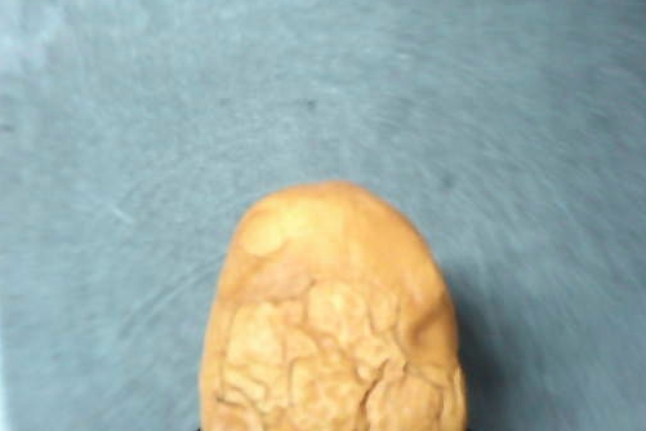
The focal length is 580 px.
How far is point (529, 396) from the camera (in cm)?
16.5
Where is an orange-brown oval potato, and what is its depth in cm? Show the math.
Location: (334, 417)
Endpoints: (201, 398), (463, 398)
Size in pixels = 463 - 201 = 262 px
Physical size: about 4.6 cm
Depth = focal length * physical size / size in pixels = 580 * 4.6 / 262 = 10.2 cm
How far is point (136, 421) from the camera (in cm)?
16.9
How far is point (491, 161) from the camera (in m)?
0.178
